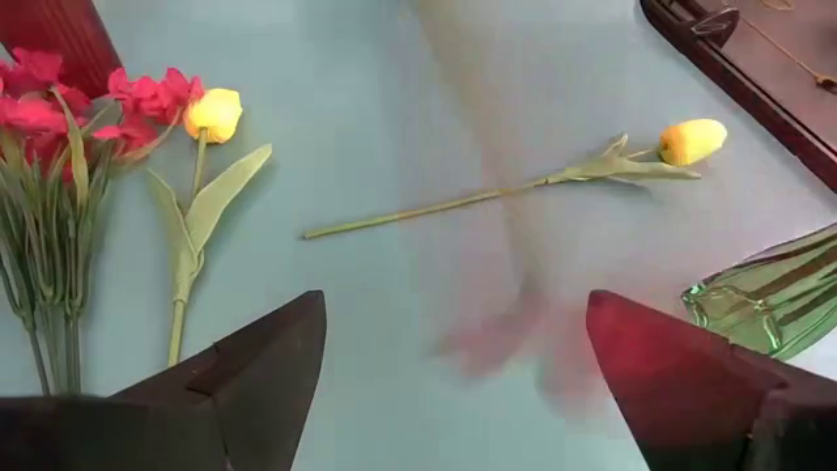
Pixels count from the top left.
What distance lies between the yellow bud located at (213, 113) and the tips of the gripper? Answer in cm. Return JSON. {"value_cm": 24.5}
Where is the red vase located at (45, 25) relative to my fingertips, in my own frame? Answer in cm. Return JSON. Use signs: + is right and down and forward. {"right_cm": -25.1, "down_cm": -8.5, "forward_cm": 19.8}
